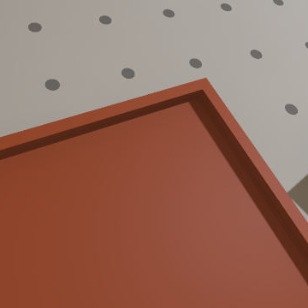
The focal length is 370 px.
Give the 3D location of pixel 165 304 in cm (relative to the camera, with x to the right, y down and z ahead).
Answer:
(0.5, 6.9, 17.2)

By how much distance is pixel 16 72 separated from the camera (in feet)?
0.72

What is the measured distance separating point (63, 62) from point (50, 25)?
1.35 inches

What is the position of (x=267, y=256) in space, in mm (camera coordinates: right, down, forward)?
(57, 52, 197)

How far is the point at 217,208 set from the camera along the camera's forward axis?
0.20 metres

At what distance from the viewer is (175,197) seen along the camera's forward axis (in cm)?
20.1

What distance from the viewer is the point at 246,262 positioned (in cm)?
19.3

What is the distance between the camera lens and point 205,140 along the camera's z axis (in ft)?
0.74

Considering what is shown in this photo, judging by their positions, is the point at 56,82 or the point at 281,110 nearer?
the point at 56,82

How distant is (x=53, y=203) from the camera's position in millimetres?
182

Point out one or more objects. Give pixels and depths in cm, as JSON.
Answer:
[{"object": "tray", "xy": [88, 217], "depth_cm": 18.3}]

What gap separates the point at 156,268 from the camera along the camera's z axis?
0.18 metres

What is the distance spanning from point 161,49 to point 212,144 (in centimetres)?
8.0

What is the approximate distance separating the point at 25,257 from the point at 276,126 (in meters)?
0.17

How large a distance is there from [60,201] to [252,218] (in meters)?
0.10

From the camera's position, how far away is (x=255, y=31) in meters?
0.29

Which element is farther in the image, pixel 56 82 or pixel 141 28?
pixel 141 28
